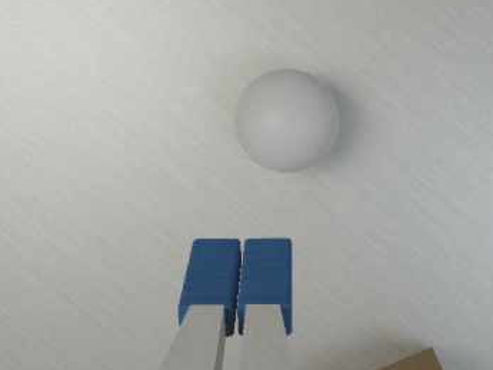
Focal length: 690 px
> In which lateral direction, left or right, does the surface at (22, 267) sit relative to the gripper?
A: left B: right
A: left
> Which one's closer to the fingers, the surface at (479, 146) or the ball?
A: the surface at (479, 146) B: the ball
B: the ball
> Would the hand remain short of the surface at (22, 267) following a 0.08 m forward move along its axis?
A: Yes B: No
A: Yes
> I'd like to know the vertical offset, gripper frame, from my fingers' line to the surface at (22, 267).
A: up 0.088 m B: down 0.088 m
B: down 0.088 m
